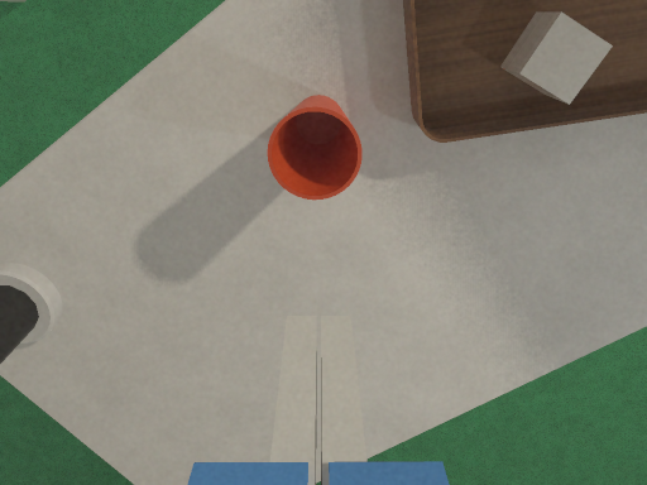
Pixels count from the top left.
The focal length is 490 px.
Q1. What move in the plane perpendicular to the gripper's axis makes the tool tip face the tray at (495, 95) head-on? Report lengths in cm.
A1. 15.4 cm to the right, 2.4 cm up

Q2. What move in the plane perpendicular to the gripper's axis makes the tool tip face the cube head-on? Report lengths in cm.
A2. 17.8 cm to the right, 5.9 cm up

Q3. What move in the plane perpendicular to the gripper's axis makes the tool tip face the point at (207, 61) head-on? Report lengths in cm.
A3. 9.5 cm to the left, 5.2 cm up

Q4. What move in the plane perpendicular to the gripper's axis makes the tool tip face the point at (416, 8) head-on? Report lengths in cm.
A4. 8.0 cm to the right, 9.3 cm up

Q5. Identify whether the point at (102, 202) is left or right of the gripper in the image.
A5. left

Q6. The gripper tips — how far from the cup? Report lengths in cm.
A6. roughly 33.5 cm

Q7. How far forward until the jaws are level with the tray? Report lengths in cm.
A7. roughly 34.5 cm

